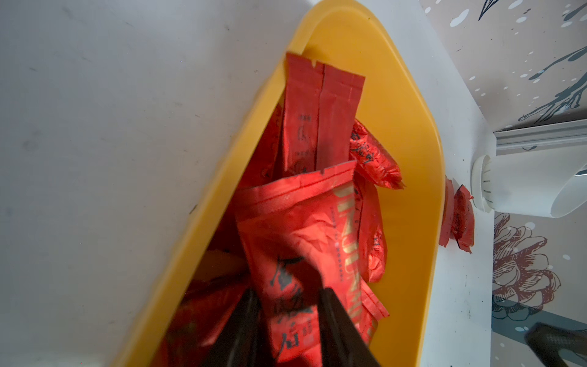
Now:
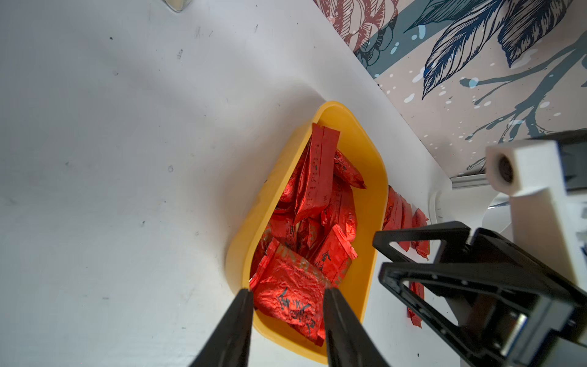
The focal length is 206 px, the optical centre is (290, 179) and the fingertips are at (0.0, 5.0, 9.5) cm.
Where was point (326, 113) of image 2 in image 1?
[325, 30]
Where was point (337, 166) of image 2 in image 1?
[355, 156]
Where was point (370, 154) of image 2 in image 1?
[414, 119]
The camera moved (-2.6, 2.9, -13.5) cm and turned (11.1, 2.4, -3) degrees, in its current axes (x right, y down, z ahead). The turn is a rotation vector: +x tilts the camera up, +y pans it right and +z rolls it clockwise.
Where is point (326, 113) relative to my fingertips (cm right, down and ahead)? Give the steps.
Same point in image 1: (325, 30)
Lens distortion: small
Corrected for the turn = (325, 30) rotated by (-11.1, -2.4, 3) degrees = (319, 86)
Disparity in y = 86 − 113 = -27 px
Pixels from centre = 86 − 179 = -93 px
Depth = (focal length × move down − pixels from centre × move ahead) ÷ disparity = (206 × 2.9 − (-93) × (-13.5)) ÷ (-27) = (597.4 − 1255.5) ÷ (-27) = -658.1 ÷ (-27) = 24.4 cm
Right of the camera ≈ 4.3 cm
Down from the camera ≈ -7.3 cm
From the fingertips = (right, down, depth) − fingertips = (4.3, -7.3, 24.4) − (0.0, 5.0, 9.5) = (4.3, -12.3, 14.9) cm
Between the fingers? no
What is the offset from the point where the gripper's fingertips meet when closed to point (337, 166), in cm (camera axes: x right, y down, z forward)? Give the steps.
Same point in image 1: (355, 156)
Lens distortion: small
Corrected for the turn = (355, 156) rotated by (-11.1, -2.4, 3) degrees = (346, 199)
Disparity in y = 199 − 166 = 33 px
Pixels from centre = 199 − 179 = 20 px
Depth = (focal length × move down − pixels from centre × move ahead) ÷ disparity = (206 × 2.9 − 20 × (-13.5)) ÷ 33 = (597.4 − (-270)) ÷ 33 = 867.4 ÷ 33 = 26.3 cm
Right of the camera ≈ 6.1 cm
Down from the camera ≈ -1.5 cm
From the fingertips = (right, down, depth) − fingertips = (6.1, -1.5, 26.3) − (0.0, 5.0, 9.5) = (6.1, -6.5, 16.8) cm
Between the fingers? no
